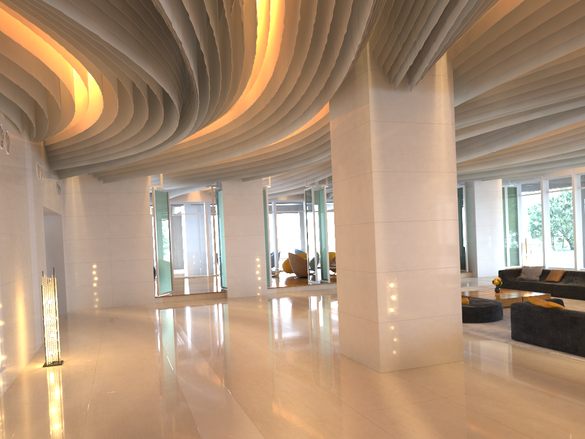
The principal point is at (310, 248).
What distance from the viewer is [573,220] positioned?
17385mm

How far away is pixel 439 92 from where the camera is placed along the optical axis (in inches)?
259

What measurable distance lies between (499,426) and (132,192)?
12597 millimetres

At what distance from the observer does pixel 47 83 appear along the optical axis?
6687mm

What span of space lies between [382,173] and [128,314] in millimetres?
8869

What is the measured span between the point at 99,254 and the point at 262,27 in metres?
9.98

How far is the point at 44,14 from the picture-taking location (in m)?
4.46

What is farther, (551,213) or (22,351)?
(551,213)

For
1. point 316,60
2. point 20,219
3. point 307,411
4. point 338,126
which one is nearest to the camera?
point 307,411

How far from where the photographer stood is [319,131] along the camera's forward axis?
1033cm

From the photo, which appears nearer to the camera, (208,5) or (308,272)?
(208,5)

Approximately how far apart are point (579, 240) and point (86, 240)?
15835mm

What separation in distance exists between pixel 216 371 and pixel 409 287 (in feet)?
9.12

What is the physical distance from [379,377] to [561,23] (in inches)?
168

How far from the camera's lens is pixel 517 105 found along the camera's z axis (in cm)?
758

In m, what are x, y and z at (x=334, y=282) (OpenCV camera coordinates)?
(0.81, 1.12, 16.82)

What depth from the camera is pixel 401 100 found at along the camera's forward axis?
639cm

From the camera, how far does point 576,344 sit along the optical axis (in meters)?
6.64

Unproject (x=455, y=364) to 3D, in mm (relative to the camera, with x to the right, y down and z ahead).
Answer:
(1887, 1498, 6568)

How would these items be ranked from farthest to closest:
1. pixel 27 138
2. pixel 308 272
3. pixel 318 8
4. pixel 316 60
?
pixel 308 272
pixel 27 138
pixel 316 60
pixel 318 8

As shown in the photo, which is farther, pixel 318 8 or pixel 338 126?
pixel 338 126

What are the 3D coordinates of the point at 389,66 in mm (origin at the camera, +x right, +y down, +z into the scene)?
(935, -2146, 5972)

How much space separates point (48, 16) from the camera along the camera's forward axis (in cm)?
450
